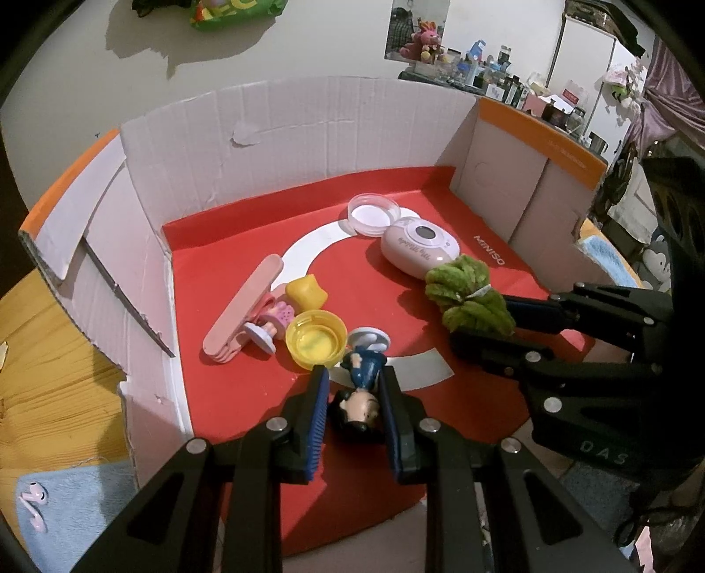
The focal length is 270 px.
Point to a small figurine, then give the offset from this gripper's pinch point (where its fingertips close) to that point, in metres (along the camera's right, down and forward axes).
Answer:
(359, 392), offset (0.003, 0.001, -0.023)

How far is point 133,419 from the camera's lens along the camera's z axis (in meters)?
0.068

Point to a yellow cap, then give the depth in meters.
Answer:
[315,344], 0.133 meters

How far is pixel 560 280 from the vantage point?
0.170m

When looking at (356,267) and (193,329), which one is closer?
(193,329)

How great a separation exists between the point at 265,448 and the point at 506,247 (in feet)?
0.741

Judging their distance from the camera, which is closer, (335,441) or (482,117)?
(335,441)

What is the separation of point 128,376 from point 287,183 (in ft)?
0.519

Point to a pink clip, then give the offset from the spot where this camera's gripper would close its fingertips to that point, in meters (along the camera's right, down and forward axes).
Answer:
(243, 309), offset (-0.054, -0.033, -0.005)

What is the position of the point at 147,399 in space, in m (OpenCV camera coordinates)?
(-0.087, 0.040, 0.085)

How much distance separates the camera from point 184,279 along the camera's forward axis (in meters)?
0.157

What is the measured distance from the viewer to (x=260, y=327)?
0.412 ft

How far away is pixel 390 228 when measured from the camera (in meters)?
0.170

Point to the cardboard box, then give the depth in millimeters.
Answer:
(309, 132), 154 millimeters

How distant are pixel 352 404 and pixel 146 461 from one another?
0.085 metres

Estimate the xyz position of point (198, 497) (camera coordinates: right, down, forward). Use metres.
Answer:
(-0.038, 0.047, 0.046)

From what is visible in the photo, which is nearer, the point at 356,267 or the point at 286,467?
the point at 286,467

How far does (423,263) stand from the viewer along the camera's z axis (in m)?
0.156

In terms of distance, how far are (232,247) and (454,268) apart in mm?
147

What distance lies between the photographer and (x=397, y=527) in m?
0.084

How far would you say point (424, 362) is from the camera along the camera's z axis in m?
0.138
